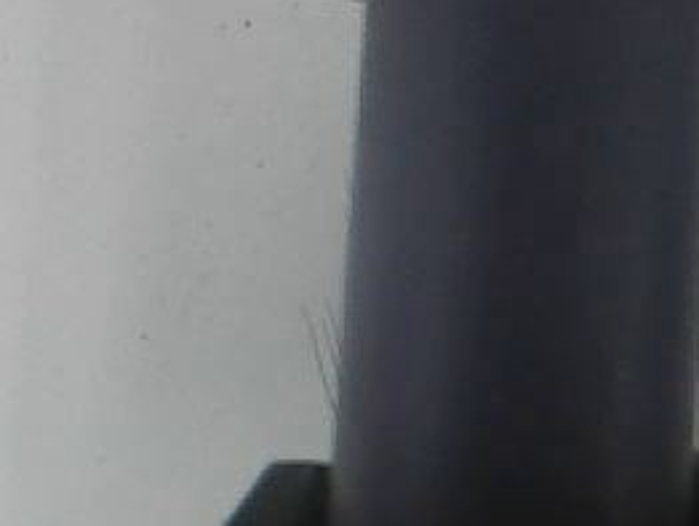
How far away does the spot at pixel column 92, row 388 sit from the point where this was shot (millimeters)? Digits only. 227
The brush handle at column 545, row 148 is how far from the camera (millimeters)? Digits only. 94
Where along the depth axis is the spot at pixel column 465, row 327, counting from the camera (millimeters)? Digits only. 96
